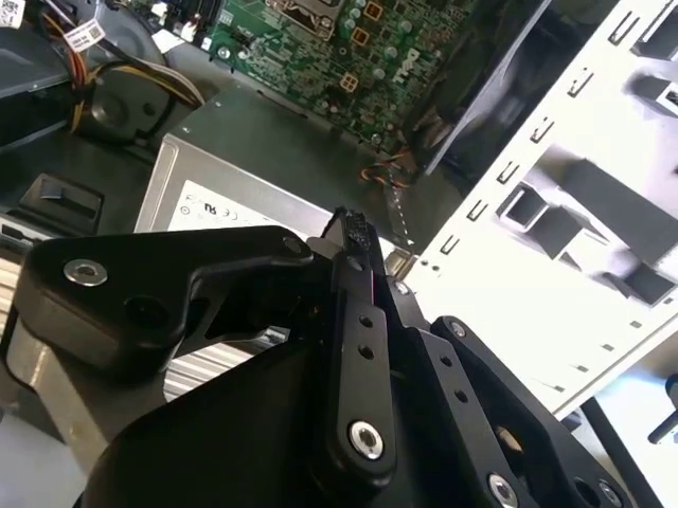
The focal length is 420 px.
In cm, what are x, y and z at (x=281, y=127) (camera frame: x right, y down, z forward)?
(-3.9, -8.7, 29.1)

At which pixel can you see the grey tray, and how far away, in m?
(551, 297), 0.443 m

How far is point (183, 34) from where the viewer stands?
28.9cm

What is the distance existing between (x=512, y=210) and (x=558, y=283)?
123mm

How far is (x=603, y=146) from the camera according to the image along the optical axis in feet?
1.149

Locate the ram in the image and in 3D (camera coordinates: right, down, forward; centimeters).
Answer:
(196, 16), at (-9.9, -16.6, 29.1)

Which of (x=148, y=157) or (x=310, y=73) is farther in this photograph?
(x=148, y=157)

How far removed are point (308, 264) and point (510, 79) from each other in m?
0.138

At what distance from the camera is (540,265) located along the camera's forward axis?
42.0 centimetres

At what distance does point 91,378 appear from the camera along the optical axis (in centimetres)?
6.6

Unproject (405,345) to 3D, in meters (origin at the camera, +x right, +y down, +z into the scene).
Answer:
(0.016, 0.022, 0.098)

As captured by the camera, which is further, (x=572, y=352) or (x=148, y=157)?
(x=572, y=352)

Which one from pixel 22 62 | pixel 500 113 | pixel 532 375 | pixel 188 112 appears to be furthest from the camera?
pixel 532 375

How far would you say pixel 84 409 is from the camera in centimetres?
6.2

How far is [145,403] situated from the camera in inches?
2.62

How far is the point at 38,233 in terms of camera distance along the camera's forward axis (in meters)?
0.216

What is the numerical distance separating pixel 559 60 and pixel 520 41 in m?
0.018

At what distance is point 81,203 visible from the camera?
0.728 ft

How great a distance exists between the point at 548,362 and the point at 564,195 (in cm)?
22.2
